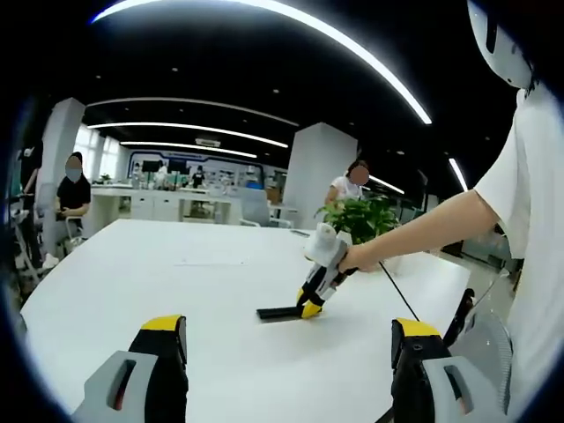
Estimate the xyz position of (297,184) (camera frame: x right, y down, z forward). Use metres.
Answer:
(0.107, -0.732, 3.282)

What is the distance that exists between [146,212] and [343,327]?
2521 mm

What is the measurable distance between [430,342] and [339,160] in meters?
3.364

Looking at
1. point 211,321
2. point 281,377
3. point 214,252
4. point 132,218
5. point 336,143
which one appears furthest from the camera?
point 336,143

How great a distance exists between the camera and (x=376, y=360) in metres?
0.258

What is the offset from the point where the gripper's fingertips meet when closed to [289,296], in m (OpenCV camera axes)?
(-0.003, 0.138, 0.347)

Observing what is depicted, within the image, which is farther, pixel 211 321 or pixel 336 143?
pixel 336 143

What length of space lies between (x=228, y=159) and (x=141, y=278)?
4.971 meters

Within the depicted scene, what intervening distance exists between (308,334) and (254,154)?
5109 mm

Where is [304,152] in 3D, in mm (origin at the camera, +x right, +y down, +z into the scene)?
(236, -1314, 3191)

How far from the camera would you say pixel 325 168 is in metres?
2.998

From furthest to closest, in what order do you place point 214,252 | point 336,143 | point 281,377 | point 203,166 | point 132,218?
point 203,166
point 336,143
point 132,218
point 214,252
point 281,377

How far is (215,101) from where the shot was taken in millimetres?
2508

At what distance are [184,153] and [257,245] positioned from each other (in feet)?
15.727

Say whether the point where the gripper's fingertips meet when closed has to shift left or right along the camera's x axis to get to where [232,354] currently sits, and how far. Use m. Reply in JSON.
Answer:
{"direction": "left", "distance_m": 0.096}

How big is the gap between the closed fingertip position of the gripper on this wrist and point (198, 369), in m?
0.225

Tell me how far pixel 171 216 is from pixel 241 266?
2051 millimetres

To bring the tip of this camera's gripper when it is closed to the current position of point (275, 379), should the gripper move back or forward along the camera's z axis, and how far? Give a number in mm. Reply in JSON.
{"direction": "forward", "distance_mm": 87}

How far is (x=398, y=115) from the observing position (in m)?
2.154

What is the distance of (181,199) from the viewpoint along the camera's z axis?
7.223 ft

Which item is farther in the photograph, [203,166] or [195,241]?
[203,166]

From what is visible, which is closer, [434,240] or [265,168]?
[434,240]

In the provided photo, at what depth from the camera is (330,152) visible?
3.001 m

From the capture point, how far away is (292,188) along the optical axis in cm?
341.0

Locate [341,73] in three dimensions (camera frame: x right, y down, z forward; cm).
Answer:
(60.1, -182.6, 162.5)

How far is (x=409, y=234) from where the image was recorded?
0.920 feet

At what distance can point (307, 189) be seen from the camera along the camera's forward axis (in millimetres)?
3038
